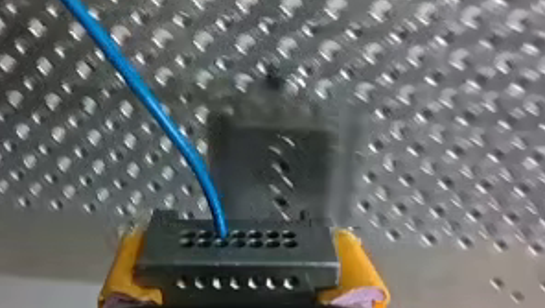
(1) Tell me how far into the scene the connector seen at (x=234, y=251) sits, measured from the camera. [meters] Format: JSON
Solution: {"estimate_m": 0.119}
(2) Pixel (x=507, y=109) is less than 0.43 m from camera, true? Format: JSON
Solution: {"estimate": true}
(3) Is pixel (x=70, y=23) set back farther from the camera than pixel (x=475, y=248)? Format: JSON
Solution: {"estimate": false}
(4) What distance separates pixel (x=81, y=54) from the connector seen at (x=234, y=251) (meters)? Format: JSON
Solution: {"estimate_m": 0.189}
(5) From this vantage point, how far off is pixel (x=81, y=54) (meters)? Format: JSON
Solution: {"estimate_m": 0.271}
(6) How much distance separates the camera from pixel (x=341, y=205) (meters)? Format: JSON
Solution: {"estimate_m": 0.318}
